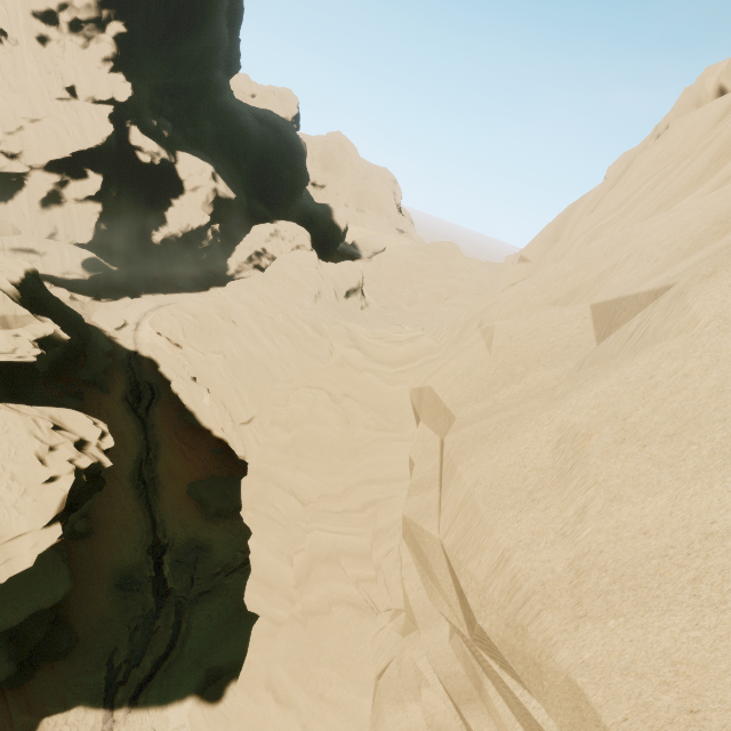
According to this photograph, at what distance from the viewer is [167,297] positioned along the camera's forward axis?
54531 mm

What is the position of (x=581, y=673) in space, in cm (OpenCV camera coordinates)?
(78, 111, 132)

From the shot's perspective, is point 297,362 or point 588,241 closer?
point 588,241

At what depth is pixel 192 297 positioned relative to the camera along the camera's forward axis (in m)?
46.1

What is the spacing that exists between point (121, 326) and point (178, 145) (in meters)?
30.3

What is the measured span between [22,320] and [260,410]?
63.2 feet

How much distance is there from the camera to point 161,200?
53.1 m

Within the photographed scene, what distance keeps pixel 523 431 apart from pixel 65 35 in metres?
69.4

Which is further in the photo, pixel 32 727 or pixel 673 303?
pixel 32 727

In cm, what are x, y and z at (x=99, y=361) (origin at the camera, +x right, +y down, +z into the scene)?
(-2718, -41, 3741)

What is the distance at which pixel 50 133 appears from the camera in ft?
137

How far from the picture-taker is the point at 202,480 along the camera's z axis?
114 ft

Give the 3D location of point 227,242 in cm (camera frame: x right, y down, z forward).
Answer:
(-2375, -2119, 6306)

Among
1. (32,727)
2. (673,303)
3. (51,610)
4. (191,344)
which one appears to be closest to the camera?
(673,303)

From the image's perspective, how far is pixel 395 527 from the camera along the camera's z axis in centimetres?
791

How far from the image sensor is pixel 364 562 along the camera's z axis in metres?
8.73

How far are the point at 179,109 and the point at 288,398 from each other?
62.1m

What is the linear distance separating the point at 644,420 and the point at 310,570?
424 inches

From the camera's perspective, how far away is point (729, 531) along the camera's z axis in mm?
1185

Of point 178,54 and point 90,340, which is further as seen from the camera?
point 178,54

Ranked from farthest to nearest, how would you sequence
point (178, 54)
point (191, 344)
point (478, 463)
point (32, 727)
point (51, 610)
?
point (178, 54) → point (191, 344) → point (51, 610) → point (32, 727) → point (478, 463)

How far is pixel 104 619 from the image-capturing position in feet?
81.4

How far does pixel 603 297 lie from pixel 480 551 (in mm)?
2074
